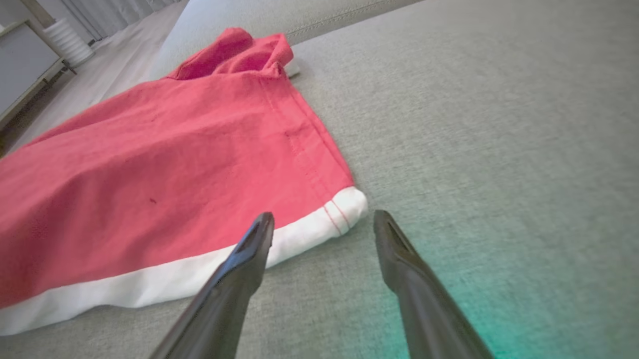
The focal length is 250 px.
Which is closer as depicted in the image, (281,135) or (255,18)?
(281,135)

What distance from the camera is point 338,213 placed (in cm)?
10.8

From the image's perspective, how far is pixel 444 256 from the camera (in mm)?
98

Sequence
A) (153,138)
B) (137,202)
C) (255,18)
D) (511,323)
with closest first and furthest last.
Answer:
(511,323), (137,202), (153,138), (255,18)

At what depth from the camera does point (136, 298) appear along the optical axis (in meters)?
0.116

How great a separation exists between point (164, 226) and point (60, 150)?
0.410 ft

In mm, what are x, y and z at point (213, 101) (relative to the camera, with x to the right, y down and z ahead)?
(-77, -71, 176)

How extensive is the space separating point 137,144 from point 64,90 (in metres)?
2.821

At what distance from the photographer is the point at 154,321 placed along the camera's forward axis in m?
0.111

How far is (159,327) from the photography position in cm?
10.9

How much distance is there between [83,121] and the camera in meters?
0.199

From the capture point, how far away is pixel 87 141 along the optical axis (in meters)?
0.174

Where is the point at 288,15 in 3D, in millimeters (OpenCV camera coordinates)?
(-52, -304, 398)

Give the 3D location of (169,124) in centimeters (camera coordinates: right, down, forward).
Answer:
(-10.5, -5.2, 17.0)

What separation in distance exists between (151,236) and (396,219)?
12.4 centimetres

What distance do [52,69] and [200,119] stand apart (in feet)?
9.684

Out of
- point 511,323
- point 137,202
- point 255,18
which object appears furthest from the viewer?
point 255,18

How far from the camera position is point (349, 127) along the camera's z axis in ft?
0.492

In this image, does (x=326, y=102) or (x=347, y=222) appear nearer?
(x=347, y=222)

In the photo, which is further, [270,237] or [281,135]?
[281,135]

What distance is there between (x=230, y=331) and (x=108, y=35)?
4.084 meters

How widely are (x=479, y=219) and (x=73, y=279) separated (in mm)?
198

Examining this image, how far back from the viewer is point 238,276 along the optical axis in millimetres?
77
